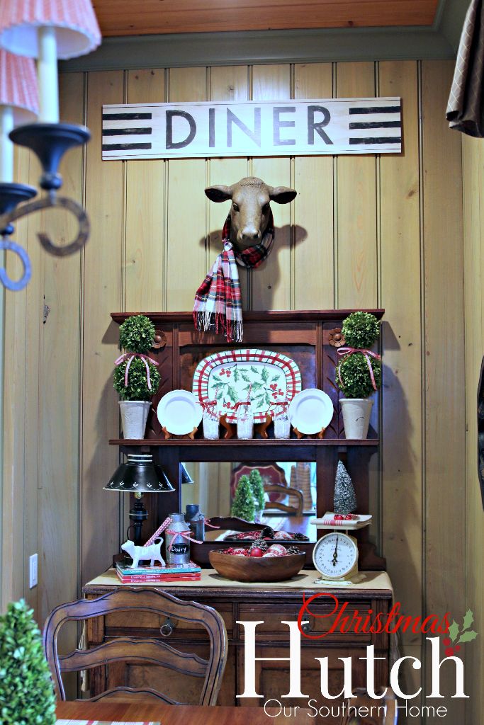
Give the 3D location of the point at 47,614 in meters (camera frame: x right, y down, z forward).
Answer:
(-0.80, 1.04, 3.20)

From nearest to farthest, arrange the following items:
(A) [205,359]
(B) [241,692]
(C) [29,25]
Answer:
1. (C) [29,25]
2. (B) [241,692]
3. (A) [205,359]

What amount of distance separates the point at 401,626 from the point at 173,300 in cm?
164

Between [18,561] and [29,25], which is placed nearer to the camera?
[29,25]

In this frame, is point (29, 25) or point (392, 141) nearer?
point (29, 25)

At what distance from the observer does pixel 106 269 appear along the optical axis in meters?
3.38

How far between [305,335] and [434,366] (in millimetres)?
546

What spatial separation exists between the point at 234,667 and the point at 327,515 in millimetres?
669

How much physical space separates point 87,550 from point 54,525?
172 mm

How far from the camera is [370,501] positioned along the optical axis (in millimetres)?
3191

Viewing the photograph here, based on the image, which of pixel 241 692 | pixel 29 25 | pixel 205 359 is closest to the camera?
pixel 29 25

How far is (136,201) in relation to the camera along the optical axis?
11.1 feet

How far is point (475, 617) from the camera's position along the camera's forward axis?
9.76 feet

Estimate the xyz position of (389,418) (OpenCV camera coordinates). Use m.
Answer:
(0.61, 0.23, 3.22)

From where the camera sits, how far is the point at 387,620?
273 cm

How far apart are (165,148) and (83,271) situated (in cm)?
64

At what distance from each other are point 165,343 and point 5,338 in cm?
69

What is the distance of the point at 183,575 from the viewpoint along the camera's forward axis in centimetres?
294

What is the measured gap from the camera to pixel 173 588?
282 centimetres

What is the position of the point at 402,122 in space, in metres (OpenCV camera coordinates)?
(0.68, -1.02, 3.30)

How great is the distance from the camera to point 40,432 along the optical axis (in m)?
3.24

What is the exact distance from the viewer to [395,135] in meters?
3.30

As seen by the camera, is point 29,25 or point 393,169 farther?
point 393,169
